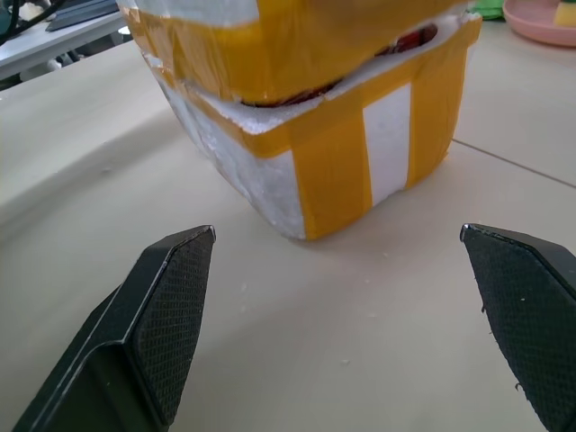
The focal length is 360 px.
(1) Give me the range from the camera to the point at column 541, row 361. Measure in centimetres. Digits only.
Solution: 6.8
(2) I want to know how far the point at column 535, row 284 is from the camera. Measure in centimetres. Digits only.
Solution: 7.1
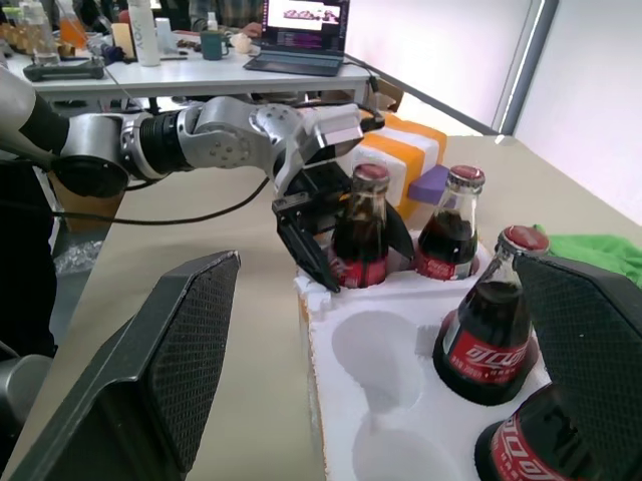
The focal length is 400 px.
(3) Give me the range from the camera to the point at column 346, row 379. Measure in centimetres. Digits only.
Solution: 25.9
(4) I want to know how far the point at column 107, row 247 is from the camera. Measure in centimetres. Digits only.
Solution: 51.0
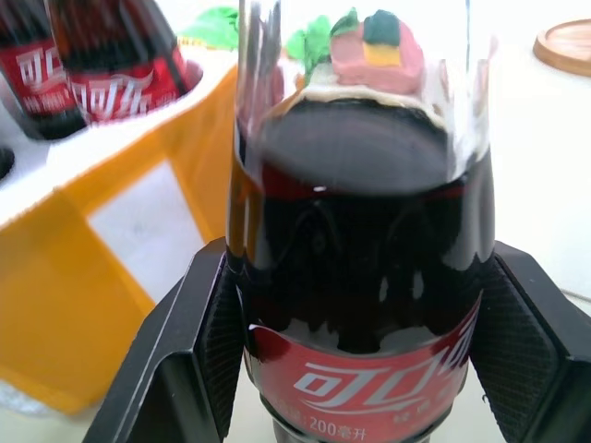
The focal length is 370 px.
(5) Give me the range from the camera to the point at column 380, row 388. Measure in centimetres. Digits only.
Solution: 6.2
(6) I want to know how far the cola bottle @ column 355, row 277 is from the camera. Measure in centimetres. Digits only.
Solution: 5.6
